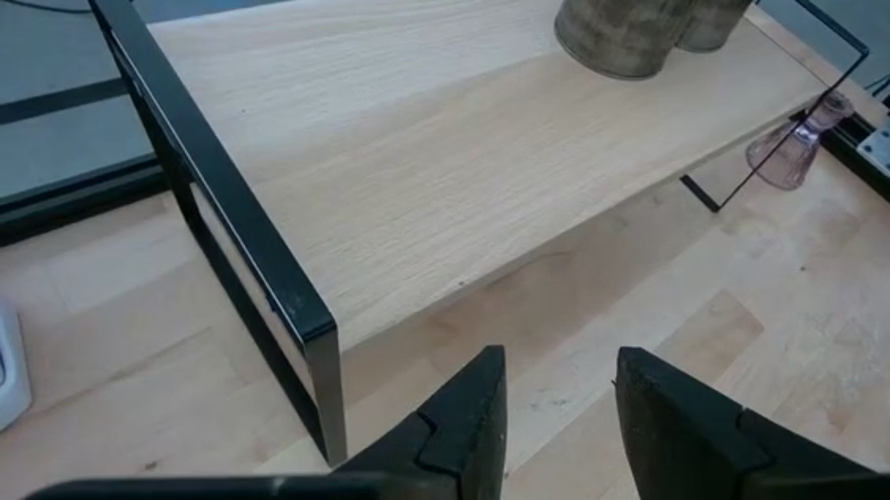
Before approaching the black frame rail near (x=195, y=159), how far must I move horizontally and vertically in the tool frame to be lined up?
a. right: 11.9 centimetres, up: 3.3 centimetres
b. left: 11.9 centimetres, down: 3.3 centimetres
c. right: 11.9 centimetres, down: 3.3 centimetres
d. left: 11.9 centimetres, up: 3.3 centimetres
d
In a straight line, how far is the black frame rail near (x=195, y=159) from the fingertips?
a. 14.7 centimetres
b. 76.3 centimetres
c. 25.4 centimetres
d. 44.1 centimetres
a
